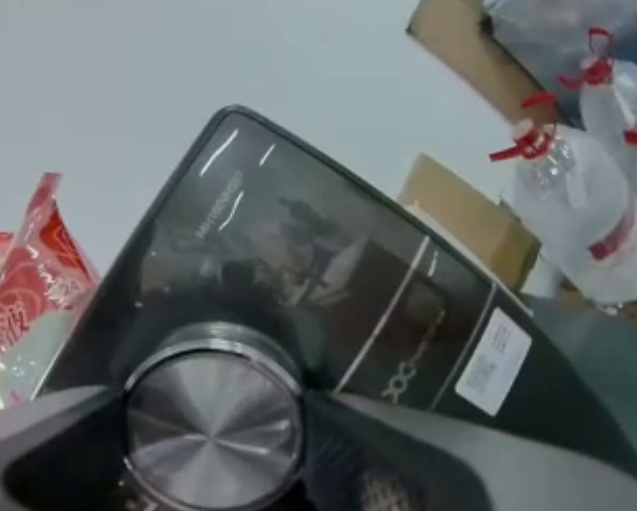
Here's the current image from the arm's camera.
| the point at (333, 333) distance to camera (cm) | 11 |
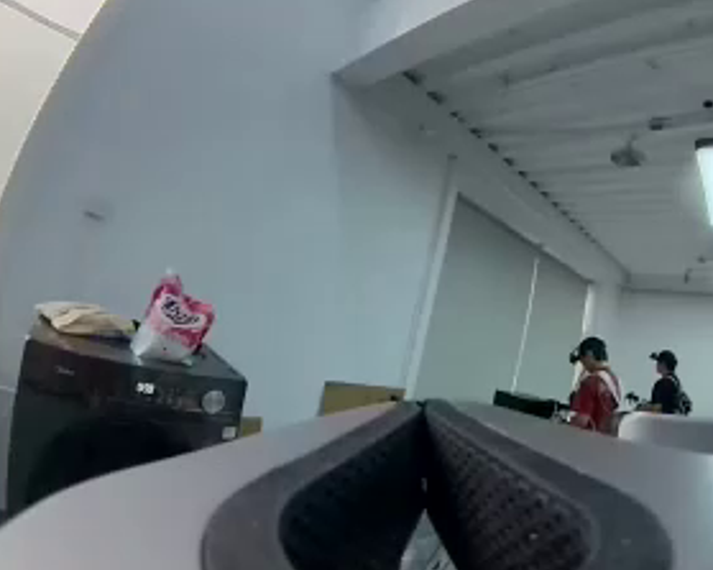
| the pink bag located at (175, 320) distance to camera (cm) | 112 |
